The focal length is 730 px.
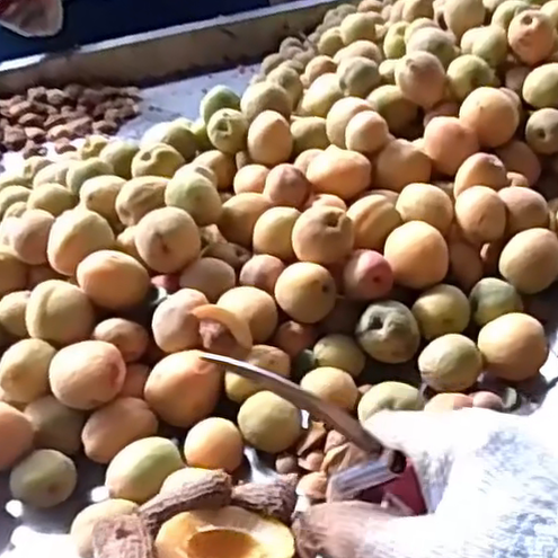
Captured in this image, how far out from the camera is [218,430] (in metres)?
0.475

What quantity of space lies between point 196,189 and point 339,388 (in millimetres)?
197

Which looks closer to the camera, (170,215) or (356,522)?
(356,522)

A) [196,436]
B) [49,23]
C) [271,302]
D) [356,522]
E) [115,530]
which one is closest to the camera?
[356,522]

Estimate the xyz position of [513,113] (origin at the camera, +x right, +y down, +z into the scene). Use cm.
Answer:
(19.9, -14.0, 61.2)

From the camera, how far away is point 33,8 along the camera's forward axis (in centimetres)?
98.7

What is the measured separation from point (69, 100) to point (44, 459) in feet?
2.042

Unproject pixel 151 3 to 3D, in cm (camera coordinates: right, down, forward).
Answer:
(-21.2, -47.9, 142.0)

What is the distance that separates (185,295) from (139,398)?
0.076 m

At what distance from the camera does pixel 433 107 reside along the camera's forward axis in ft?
2.152

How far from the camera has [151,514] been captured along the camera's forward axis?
29.3 centimetres

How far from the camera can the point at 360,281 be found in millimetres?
513

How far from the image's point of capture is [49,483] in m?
0.473

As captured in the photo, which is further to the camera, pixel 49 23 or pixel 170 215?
pixel 49 23

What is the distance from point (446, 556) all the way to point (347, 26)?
2.273 feet

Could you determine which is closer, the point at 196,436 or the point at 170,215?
the point at 196,436

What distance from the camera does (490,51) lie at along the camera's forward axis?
2.191 feet

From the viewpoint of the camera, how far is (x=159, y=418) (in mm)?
500

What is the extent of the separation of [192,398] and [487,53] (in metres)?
0.415

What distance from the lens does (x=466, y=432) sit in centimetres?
23.8

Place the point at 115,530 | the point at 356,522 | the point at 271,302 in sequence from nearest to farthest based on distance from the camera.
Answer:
1. the point at 356,522
2. the point at 115,530
3. the point at 271,302

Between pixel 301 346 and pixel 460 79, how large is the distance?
0.947 ft

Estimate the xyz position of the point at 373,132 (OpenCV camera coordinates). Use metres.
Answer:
(0.080, -0.119, 0.612)
